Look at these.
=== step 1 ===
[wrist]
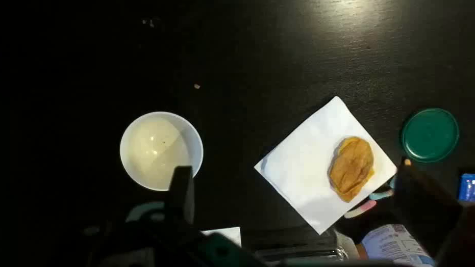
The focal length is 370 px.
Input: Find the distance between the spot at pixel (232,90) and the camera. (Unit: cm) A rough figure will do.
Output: Around 57 cm
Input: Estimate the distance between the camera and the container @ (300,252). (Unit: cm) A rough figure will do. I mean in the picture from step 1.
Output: Around 63 cm
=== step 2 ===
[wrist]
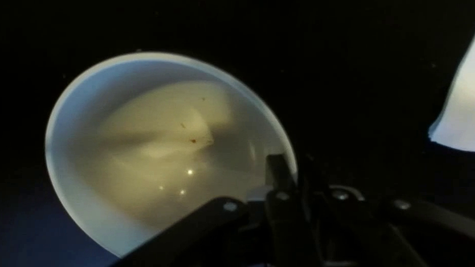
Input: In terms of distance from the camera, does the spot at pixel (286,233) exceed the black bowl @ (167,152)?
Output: No
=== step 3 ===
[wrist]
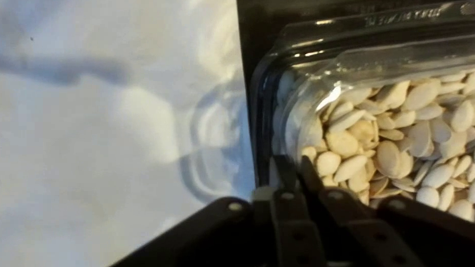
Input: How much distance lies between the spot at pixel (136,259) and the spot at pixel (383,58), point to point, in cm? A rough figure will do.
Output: Around 14 cm
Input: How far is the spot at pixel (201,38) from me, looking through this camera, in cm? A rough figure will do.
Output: Around 18 cm
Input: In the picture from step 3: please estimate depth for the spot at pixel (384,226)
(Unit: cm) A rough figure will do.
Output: Around 10 cm
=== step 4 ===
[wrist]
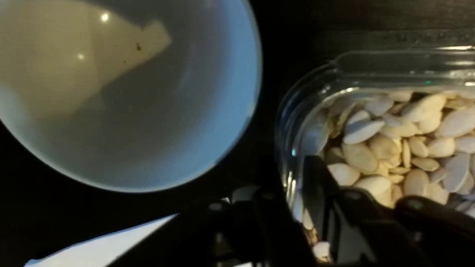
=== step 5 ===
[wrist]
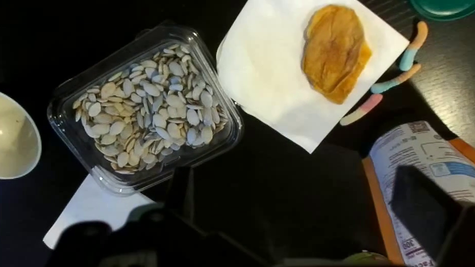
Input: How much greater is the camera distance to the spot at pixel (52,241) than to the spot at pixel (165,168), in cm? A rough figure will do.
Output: Around 9 cm
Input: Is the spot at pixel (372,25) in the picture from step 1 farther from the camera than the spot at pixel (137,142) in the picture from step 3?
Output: Yes
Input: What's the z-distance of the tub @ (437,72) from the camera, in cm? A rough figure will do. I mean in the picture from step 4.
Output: Around 18 cm
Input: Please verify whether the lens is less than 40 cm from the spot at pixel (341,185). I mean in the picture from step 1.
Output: No
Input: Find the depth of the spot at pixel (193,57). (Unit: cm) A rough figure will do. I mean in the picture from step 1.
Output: Around 55 cm
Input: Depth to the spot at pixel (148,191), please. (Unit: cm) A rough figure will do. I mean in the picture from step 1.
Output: Around 60 cm
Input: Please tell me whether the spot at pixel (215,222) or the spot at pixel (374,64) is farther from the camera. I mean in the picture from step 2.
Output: The spot at pixel (374,64)
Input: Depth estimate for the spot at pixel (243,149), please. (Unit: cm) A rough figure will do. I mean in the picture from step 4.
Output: Around 23 cm
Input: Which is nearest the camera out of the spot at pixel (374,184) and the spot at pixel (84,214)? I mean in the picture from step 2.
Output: The spot at pixel (84,214)
